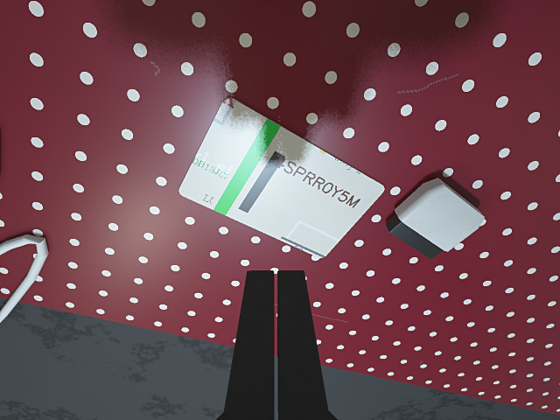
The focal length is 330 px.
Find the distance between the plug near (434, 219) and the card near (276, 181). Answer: 0.078 m
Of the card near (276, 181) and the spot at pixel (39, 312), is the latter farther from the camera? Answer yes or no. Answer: yes
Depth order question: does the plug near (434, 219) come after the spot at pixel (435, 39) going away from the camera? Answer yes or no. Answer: yes
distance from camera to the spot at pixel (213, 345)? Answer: 0.230 m
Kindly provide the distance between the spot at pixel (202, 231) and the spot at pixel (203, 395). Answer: 0.170 m
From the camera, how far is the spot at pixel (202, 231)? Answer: 0.173 m
